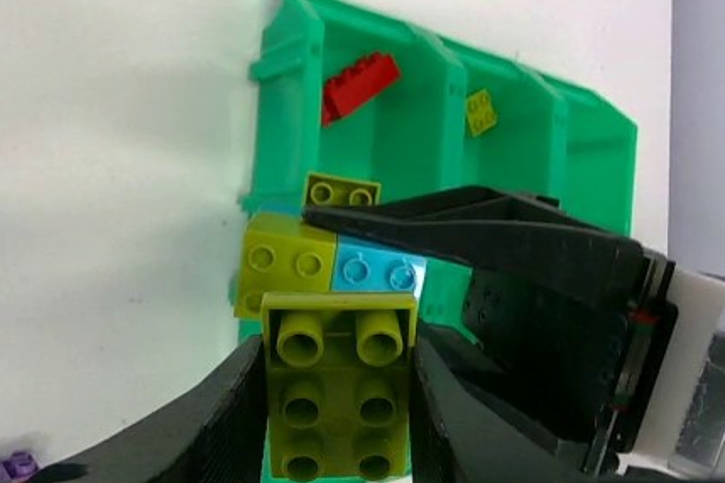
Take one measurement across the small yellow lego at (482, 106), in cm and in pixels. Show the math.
Real span: about 3.7 cm
Opposite edges: (482, 90), (482, 134)
Apparent span = 134 - 90 = 44 px
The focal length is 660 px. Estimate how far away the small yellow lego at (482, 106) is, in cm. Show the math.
Depth = focal length * real span / apparent span = 660 * 3.7 / 44 = 55.5 cm
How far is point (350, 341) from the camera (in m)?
0.14
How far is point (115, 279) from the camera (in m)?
0.41
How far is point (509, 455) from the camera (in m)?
0.08
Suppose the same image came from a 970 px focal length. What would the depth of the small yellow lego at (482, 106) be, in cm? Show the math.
Depth = focal length * real span / apparent span = 970 * 3.7 / 44 = 81.6 cm
